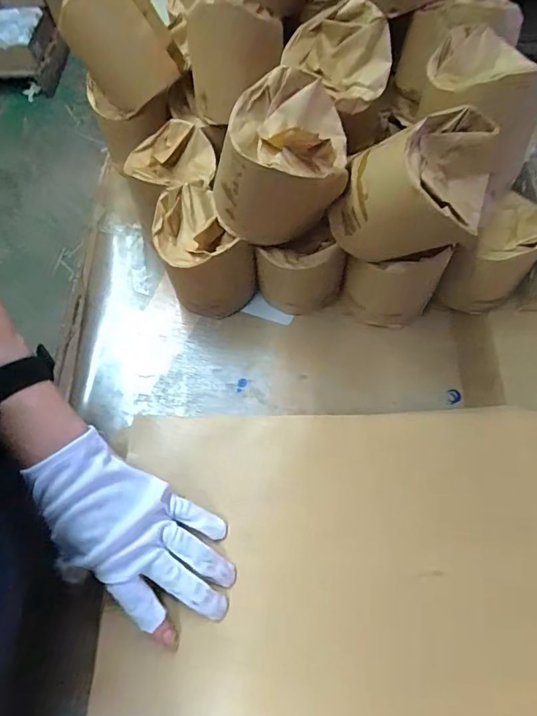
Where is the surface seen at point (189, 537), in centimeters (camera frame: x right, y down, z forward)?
(-6.7, 15.3, 37.9)

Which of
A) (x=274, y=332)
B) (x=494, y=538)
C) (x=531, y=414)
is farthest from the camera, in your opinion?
(x=274, y=332)

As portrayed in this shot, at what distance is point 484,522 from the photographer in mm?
402

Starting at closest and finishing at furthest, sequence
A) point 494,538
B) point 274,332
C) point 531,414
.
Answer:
point 494,538, point 531,414, point 274,332

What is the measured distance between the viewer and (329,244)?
1.451 feet

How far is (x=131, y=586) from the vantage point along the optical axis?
13.68 inches

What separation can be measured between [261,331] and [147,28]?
1.177 feet

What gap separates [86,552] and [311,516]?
192 millimetres

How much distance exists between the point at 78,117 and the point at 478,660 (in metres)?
2.150

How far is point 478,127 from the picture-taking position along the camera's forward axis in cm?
36.7

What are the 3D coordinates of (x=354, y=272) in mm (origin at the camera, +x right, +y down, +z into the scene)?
(89, -88, 462)

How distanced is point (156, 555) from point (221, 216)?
0.311m

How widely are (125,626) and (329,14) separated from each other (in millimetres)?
567

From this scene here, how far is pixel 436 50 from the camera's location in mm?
418

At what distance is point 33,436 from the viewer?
33.2 cm

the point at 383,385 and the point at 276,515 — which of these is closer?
the point at 276,515

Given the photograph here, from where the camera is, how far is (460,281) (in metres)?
0.475

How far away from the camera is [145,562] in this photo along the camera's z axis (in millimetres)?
354

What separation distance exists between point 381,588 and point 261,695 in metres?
0.125

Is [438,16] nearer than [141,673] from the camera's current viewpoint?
No

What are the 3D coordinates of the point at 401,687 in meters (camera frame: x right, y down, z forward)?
(0.101, 0.252, 0.342)

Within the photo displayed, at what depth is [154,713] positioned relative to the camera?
339mm

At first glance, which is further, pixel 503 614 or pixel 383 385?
pixel 383 385
